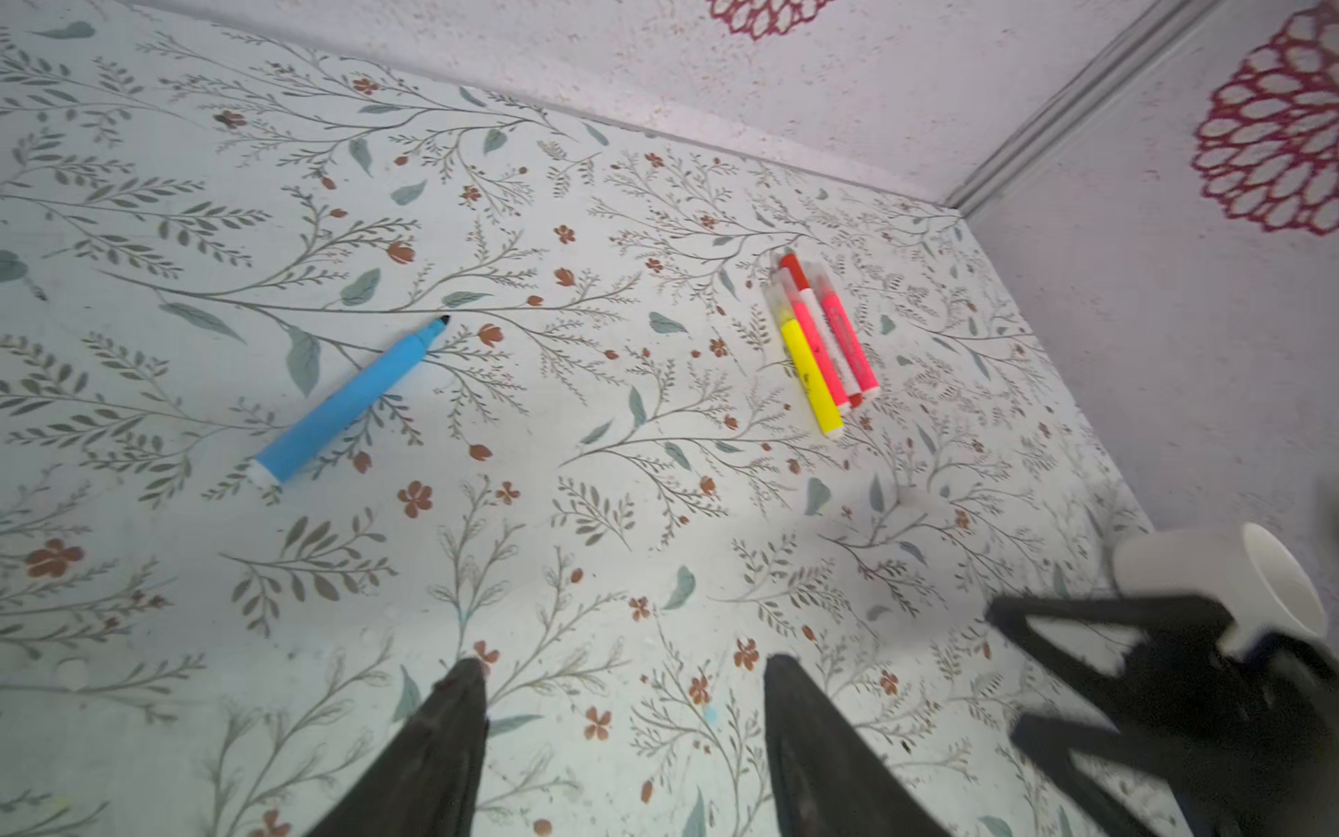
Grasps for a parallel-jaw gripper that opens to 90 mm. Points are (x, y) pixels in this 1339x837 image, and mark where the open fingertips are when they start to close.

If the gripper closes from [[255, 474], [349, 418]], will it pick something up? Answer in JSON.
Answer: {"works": false, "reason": "finger_hits_object"}

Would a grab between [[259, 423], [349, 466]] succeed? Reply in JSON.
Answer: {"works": true}

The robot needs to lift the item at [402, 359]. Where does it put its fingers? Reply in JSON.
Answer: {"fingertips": [[342, 368], [397, 410]]}

